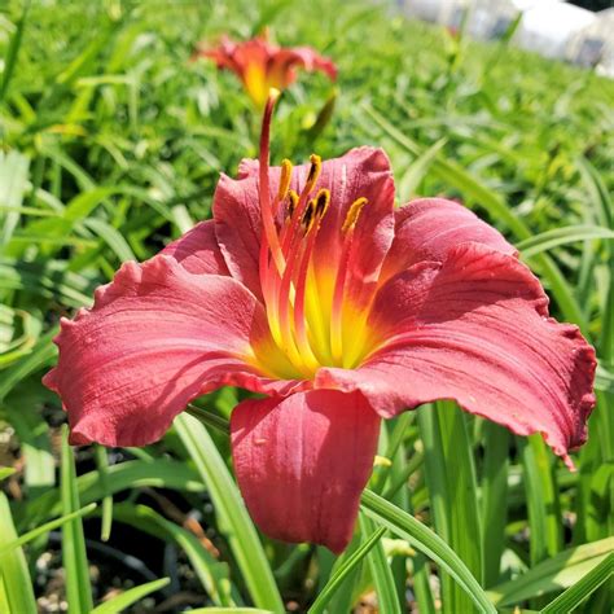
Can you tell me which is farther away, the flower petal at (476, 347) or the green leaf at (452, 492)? The green leaf is further.
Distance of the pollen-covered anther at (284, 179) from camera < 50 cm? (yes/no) Yes.
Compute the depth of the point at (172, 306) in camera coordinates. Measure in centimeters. It's roughly 27.2 cm from the lens.
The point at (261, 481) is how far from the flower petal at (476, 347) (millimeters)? 57 mm or so.
